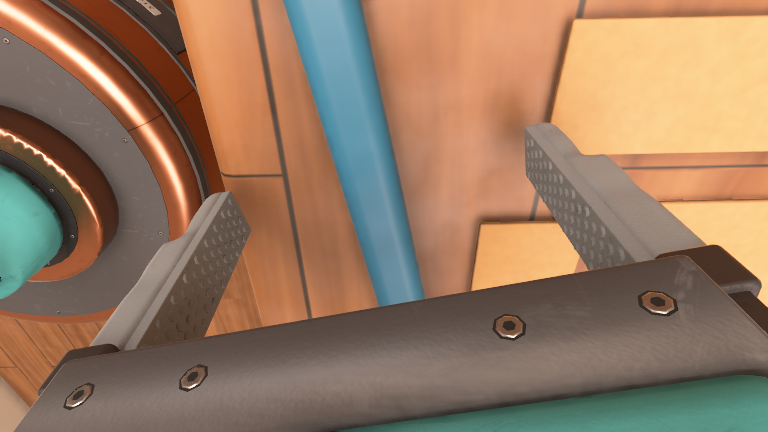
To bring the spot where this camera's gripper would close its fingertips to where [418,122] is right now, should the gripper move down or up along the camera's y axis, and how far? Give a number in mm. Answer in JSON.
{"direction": "up", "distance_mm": 24}

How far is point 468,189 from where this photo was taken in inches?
6.84

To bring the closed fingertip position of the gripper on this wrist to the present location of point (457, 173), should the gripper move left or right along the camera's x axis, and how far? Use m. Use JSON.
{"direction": "right", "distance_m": 0.034}

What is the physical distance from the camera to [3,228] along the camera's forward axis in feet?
1.52

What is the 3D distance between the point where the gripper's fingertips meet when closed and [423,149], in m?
0.03

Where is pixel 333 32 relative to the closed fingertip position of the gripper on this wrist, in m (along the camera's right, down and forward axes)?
(-0.013, -0.043, -0.031)

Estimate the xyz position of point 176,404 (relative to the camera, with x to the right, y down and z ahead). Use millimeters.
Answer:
(-32, 29, 60)

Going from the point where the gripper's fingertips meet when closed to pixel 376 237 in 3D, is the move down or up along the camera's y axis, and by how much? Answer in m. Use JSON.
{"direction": "down", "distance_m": 0.022}

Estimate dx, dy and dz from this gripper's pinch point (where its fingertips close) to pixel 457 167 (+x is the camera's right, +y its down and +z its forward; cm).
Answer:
(3.4, -0.8, 1.5)

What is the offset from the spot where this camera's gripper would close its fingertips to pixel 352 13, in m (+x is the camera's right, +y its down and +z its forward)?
(-0.007, -0.048, -0.032)

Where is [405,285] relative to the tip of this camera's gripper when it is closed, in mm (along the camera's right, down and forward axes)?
(12, 45, 29)

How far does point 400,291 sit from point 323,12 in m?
0.12

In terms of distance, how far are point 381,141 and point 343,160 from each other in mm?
16

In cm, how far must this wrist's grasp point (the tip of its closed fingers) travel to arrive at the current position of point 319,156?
2.9

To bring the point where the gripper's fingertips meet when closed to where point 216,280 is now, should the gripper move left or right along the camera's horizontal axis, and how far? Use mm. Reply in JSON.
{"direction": "left", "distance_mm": 53}

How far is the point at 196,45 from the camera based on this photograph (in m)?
0.14

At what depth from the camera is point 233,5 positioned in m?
0.13

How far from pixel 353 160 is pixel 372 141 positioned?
10mm

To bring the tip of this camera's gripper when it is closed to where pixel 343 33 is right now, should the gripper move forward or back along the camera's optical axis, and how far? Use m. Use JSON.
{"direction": "back", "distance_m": 0.031}

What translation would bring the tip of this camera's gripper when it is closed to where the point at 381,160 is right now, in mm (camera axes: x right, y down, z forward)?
(2, -8, -6)
